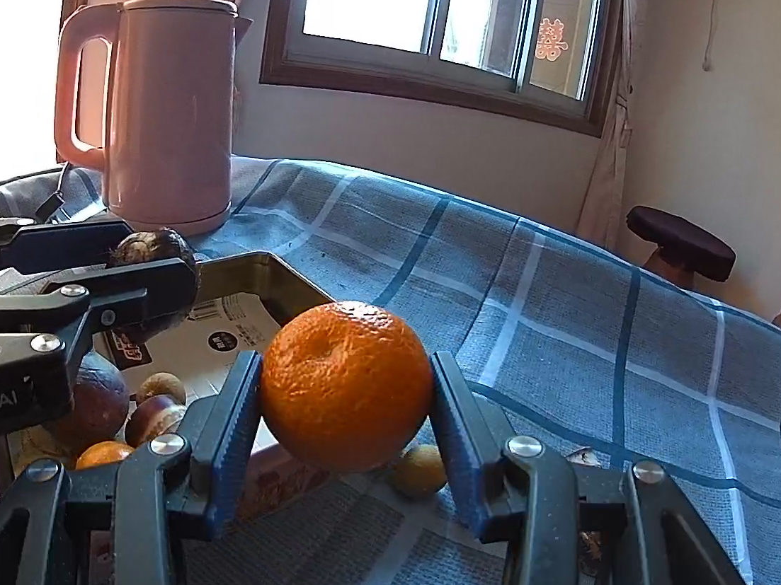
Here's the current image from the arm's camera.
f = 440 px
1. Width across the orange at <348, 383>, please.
4.3 cm
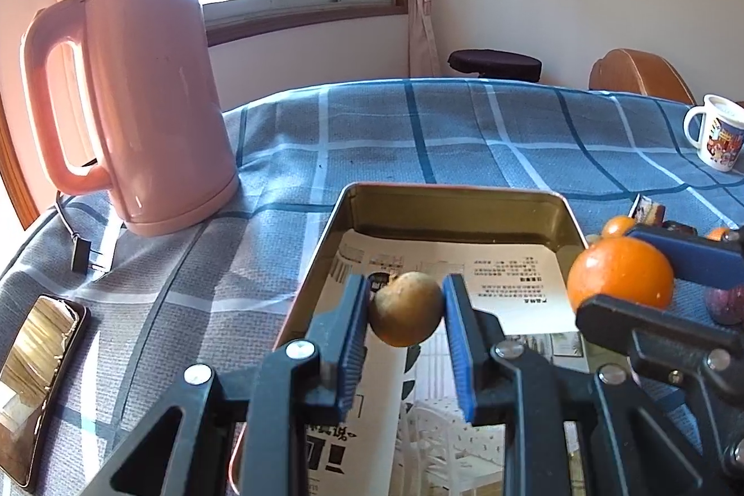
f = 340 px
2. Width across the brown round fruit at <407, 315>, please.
2.7 cm
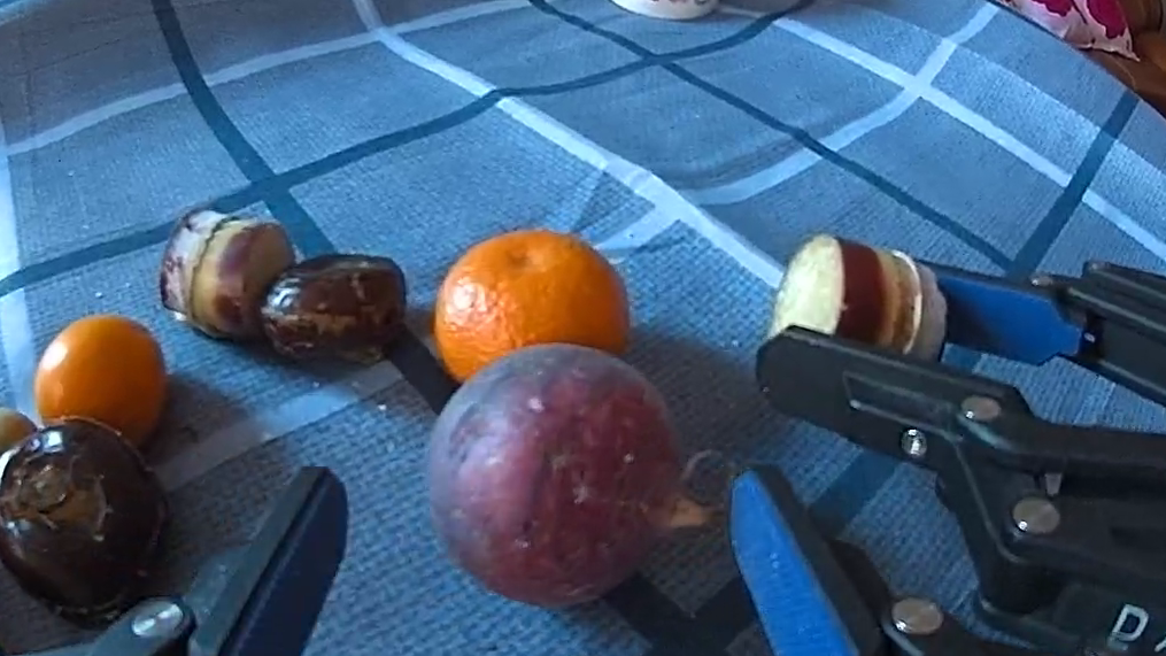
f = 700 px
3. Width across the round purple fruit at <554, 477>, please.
4.9 cm
